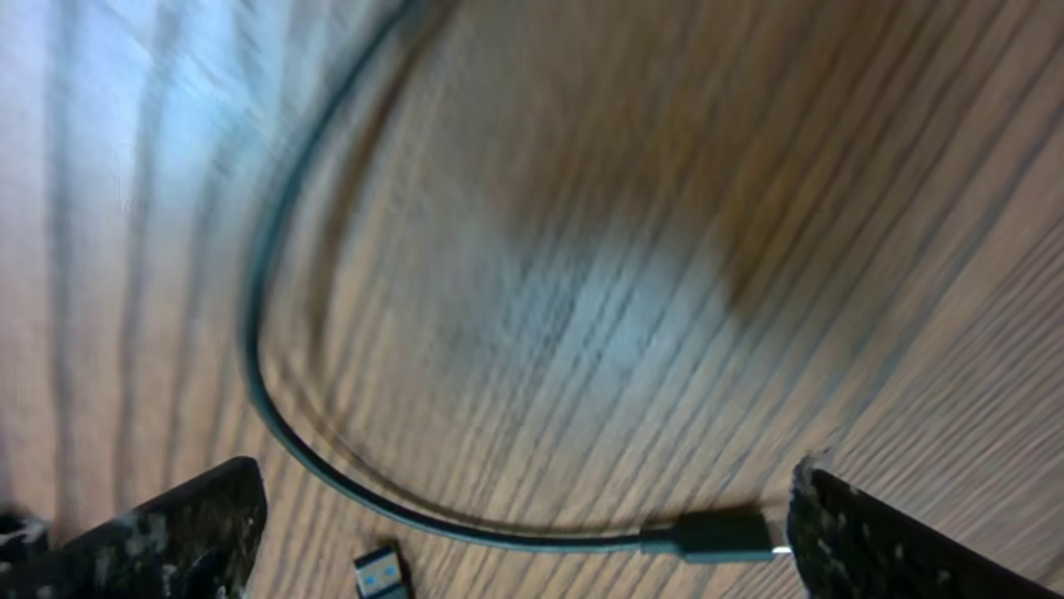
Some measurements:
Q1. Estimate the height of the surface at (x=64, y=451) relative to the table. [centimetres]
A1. 0.0

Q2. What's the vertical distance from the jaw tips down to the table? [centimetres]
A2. 3.8

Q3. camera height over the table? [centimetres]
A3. 10.5

